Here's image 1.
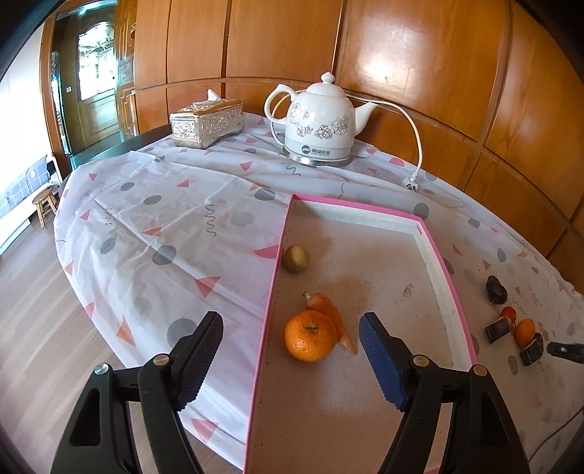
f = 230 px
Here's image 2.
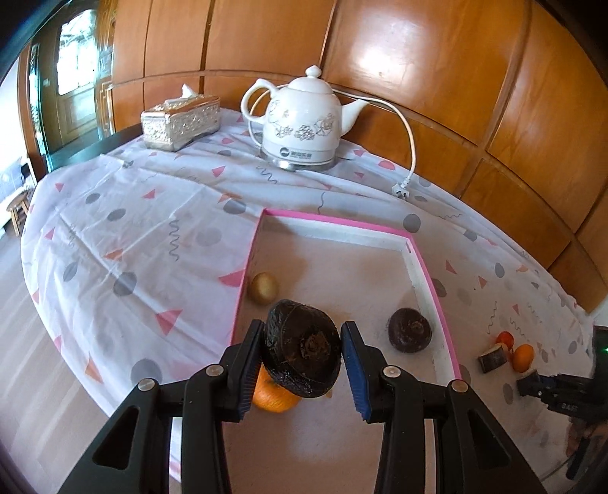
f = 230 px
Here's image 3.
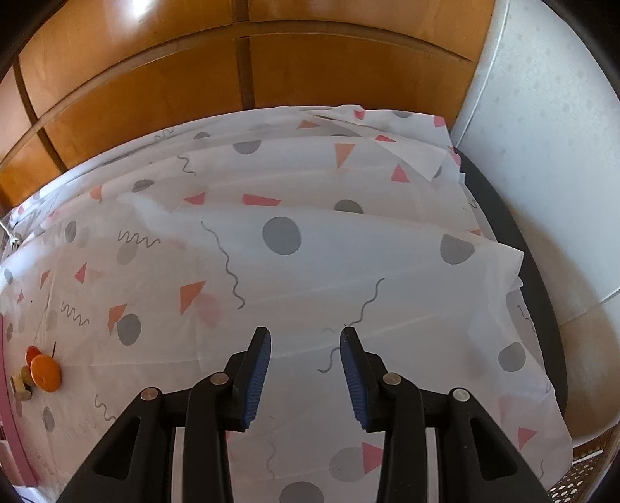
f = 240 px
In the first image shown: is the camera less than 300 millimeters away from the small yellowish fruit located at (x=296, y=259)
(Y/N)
Y
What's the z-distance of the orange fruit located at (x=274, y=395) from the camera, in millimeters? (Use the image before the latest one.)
126 millimeters
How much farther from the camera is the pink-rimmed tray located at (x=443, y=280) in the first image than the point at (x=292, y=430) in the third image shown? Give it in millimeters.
68 millimeters
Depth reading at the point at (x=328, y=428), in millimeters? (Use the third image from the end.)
125 millimeters
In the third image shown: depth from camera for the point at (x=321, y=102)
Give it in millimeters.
296 millimeters
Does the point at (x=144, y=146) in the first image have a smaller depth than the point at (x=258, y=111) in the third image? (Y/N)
N
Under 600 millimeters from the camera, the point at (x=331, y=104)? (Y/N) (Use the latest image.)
Y
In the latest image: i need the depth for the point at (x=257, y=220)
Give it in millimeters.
181 millimeters
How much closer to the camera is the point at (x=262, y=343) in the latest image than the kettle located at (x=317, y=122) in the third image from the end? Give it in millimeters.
262 millimeters
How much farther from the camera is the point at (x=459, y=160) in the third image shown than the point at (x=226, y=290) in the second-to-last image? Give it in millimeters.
38 millimeters
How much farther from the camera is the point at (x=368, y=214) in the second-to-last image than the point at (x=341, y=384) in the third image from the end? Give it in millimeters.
179 millimeters
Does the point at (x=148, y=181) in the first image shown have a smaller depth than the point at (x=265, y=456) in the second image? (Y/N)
N
